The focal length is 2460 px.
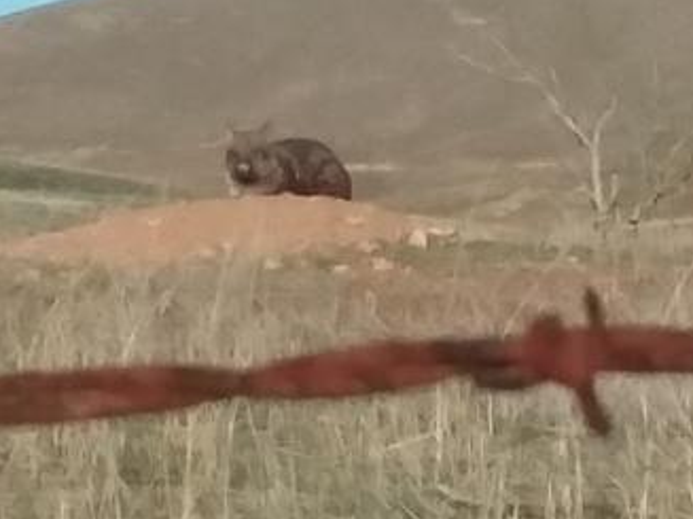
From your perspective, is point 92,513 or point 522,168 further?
point 522,168

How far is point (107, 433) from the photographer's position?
7.28 m

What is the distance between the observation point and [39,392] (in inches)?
121

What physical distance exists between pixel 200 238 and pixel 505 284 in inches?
237

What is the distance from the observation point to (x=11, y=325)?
450 inches

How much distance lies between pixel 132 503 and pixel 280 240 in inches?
613

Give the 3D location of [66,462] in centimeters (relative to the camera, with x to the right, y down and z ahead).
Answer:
(-81, 59, 713)

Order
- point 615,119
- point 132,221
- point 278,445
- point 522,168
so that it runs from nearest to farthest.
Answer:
point 278,445, point 132,221, point 522,168, point 615,119

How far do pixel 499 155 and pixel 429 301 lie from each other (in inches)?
2457

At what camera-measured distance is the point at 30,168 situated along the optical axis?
63341 mm

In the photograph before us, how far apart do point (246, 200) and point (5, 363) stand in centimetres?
1481

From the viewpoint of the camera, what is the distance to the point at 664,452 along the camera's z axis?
745 cm

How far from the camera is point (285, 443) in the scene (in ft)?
25.8

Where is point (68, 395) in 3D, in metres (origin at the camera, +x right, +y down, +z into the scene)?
(-0.35, 0.17, 3.09)

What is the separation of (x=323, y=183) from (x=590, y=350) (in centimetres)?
2925

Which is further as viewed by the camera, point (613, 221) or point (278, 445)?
point (613, 221)

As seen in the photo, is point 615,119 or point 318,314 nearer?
point 318,314

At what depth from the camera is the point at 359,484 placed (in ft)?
22.9

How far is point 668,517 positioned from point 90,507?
1495 mm

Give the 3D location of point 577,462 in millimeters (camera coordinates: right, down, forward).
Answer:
(659, 581, 6986)

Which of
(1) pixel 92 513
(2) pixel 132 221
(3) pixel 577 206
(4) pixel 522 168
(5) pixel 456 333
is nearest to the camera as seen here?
(1) pixel 92 513

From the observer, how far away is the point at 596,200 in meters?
32.4

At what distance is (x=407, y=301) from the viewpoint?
1479cm
